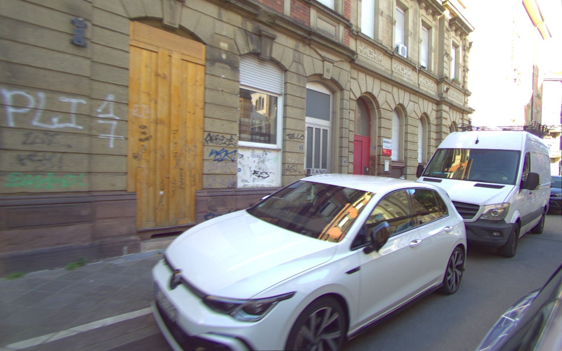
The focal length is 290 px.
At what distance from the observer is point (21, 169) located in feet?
12.5

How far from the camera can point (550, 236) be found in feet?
24.0

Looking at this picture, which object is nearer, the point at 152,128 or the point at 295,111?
the point at 152,128

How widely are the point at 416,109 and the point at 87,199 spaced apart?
11.3 meters

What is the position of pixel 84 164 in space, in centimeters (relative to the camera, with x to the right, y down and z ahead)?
(-280, -11, 422)

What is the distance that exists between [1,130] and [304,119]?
220 inches

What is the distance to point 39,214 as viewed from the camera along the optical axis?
3833 millimetres

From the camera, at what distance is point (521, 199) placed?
5720 mm

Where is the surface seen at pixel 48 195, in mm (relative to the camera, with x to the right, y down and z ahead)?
(-3092, 304, 3929)

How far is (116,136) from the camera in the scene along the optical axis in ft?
15.2

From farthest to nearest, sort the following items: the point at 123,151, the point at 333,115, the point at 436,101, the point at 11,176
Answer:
the point at 436,101 → the point at 333,115 → the point at 123,151 → the point at 11,176

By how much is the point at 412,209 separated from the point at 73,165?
492cm

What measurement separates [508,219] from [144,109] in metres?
6.70

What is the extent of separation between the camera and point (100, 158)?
4.45 meters

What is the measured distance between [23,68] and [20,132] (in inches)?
31.3

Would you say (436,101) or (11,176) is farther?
(436,101)

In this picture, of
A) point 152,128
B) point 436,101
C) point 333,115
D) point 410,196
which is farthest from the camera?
point 436,101

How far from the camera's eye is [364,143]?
32.1 ft

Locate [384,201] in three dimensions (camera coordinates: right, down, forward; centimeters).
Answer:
(133, 36, 359)

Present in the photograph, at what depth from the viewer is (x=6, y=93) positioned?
368 centimetres

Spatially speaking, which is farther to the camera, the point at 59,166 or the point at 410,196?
the point at 59,166

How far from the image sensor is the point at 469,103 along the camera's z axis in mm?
15258

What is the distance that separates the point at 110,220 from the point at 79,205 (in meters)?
0.48
